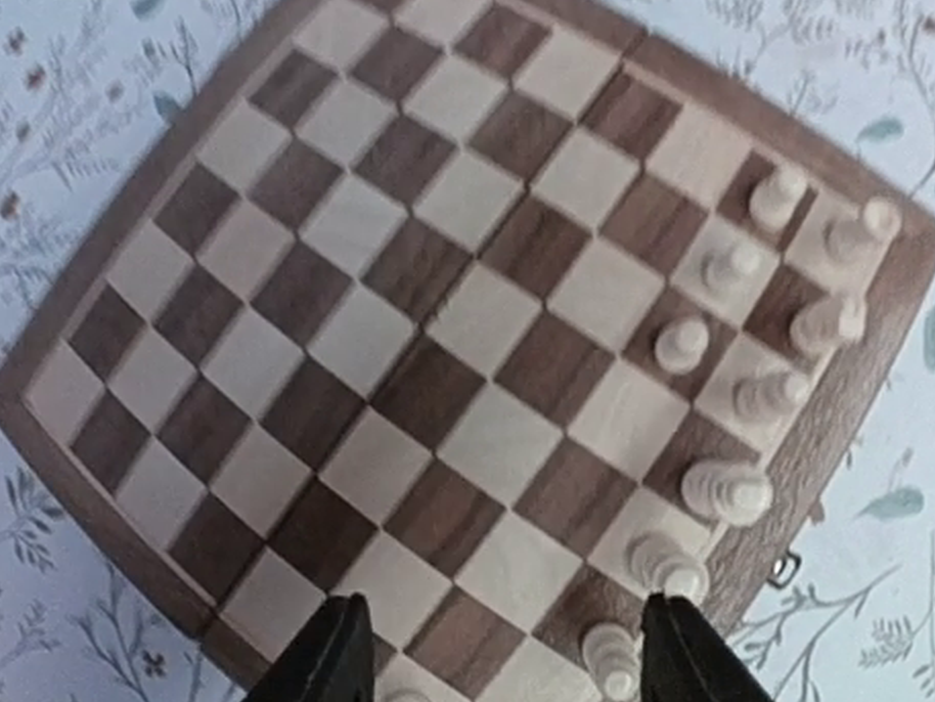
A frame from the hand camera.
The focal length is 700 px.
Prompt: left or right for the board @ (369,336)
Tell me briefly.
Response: For alignment with the board @ (369,336), the direction of travel is left.

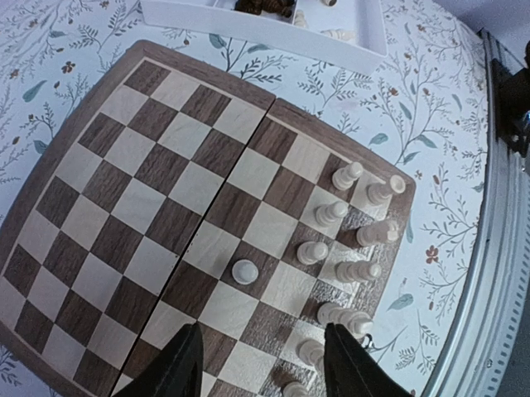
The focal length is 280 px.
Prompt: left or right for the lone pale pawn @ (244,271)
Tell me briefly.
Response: For alignment with the lone pale pawn @ (244,271), the direction of travel is left.

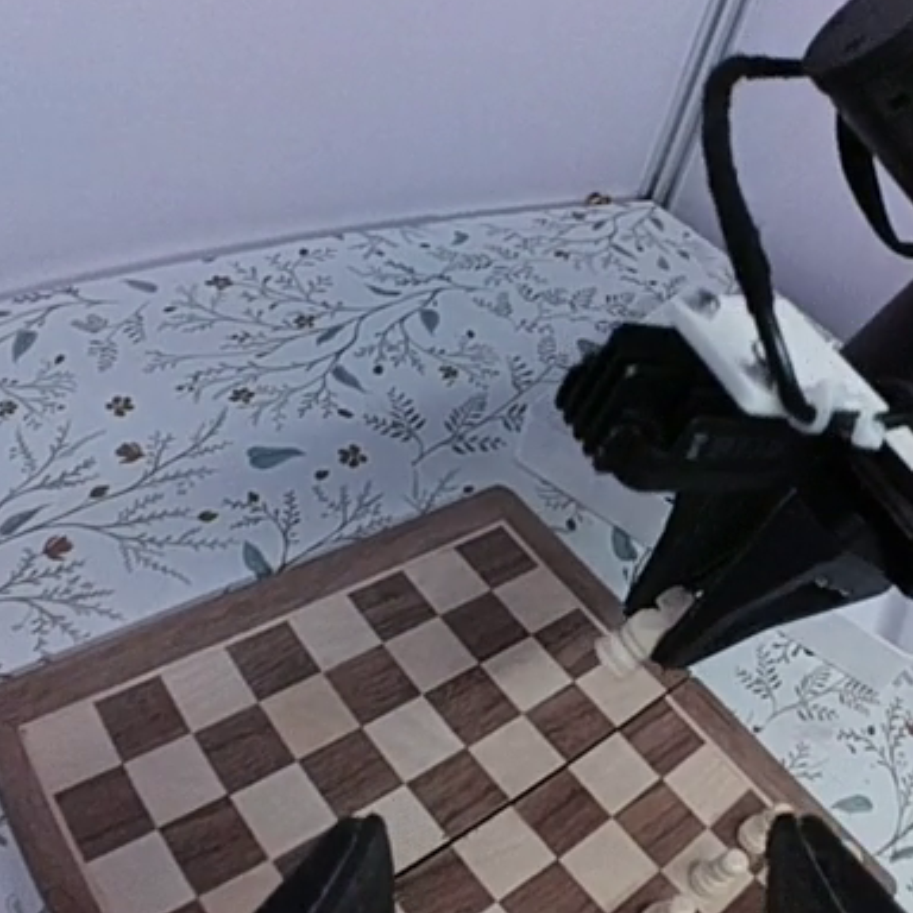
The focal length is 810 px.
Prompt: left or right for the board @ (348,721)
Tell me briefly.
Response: For alignment with the board @ (348,721), the direction of travel is left.

